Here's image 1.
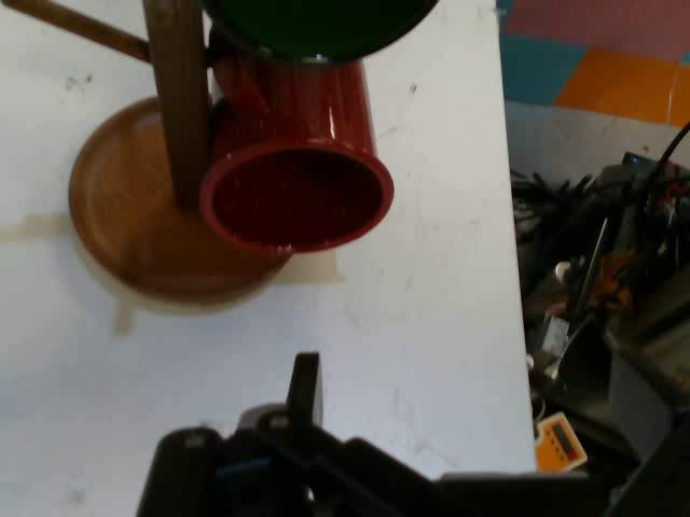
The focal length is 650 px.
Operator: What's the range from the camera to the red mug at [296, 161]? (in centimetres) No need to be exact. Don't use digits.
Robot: Forty centimetres
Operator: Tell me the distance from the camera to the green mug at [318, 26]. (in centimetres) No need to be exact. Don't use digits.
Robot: Twenty-four centimetres
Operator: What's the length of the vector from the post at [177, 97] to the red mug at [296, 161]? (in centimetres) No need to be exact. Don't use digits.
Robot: Eleven centimetres
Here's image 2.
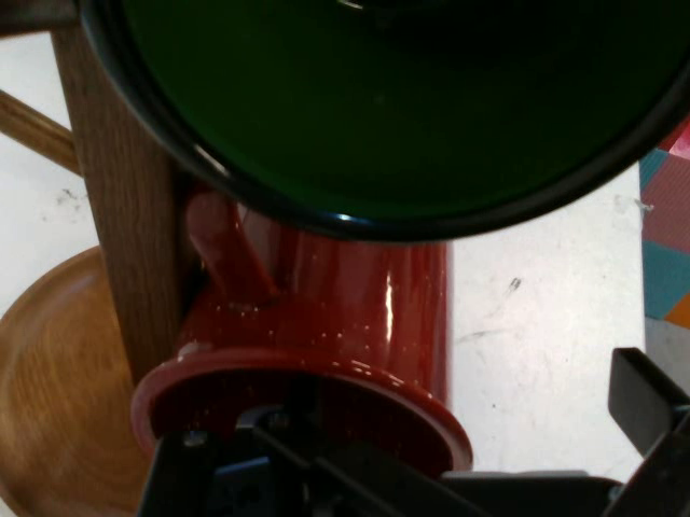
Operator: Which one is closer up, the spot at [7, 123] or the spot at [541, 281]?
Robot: The spot at [7, 123]
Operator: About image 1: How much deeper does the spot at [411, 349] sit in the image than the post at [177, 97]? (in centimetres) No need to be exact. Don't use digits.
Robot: Ten centimetres
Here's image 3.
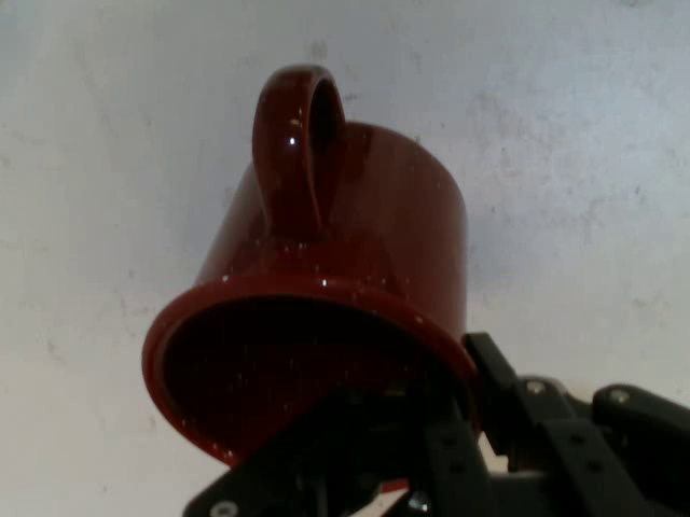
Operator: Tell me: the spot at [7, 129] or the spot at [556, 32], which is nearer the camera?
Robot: The spot at [556, 32]
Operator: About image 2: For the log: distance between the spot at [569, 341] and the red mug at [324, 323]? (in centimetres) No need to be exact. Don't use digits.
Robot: Twenty centimetres
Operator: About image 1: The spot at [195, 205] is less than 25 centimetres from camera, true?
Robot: No
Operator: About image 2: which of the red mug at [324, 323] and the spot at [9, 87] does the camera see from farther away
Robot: The spot at [9, 87]
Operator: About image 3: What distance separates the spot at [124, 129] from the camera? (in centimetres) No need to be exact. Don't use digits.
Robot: Thirty-one centimetres
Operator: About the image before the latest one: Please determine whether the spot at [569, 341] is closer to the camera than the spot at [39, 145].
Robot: No
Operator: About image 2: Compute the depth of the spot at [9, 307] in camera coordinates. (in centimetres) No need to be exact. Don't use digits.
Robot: Twenty-eight centimetres
